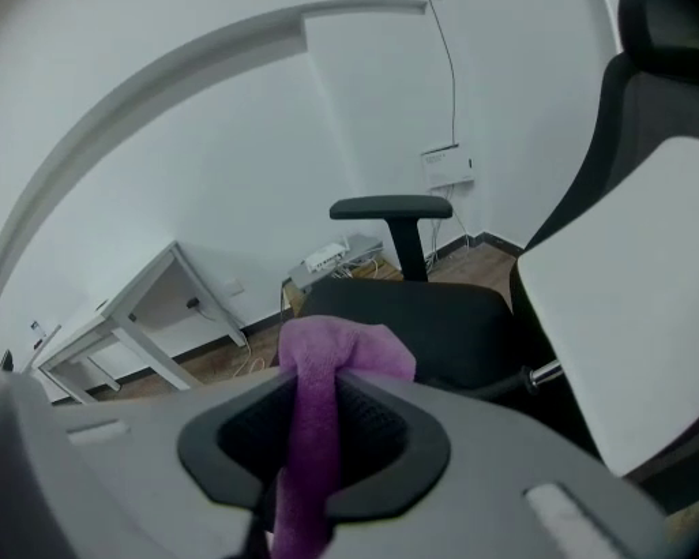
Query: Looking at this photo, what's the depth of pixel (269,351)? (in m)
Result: 1.077 meters
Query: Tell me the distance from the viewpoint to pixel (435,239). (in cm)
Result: 116.3 centimeters
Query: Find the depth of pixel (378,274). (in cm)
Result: 92.9 centimeters
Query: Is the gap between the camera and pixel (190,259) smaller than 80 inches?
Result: yep
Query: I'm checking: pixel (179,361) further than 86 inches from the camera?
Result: nope
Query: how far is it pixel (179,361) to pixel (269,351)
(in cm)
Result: 75.3 centimeters
